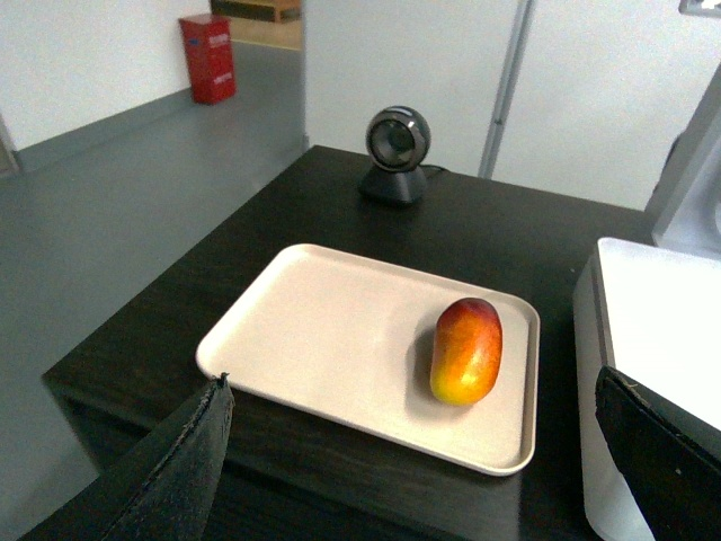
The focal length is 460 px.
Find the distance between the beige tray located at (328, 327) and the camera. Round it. ~0.46m
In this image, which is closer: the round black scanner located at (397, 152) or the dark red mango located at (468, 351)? the dark red mango
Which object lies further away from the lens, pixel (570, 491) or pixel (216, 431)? pixel (570, 491)
